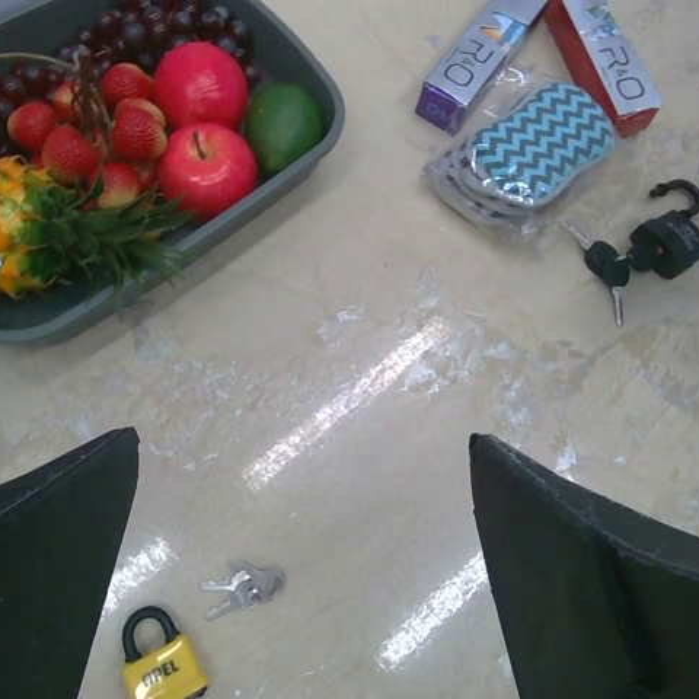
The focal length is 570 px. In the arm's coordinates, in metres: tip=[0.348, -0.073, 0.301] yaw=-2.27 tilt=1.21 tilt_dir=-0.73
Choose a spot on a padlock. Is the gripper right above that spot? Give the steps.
Padlock: pixel (169, 673)
Spot straight below the gripper: (284, 526)
Offset right in the image ≈ -0.070 m
Offset up in the image ≈ -0.092 m
Image right, in the arm's axes = (cos(yaw), sin(yaw)) = (cos(-2.27), sin(-2.27)) = (-0.644, -0.765)
Image up, in the arm's axes = (-sin(yaw), cos(yaw)) = (0.765, -0.644)
Move = offset right × image right + offset up × image up = -0.070 × (-0.644, -0.765) + (-0.092) × (0.765, -0.644) = (-0.025, 0.113) m
Goal = tip + move = (0.348, -0.073) + (-0.025, 0.113) = (0.323, 0.040) m
Length of the move = √((-0.025)² + 0.113²) = 0.116 m
Lined up (within 0.02 m)? 0.116 ≥ 0.02, so no
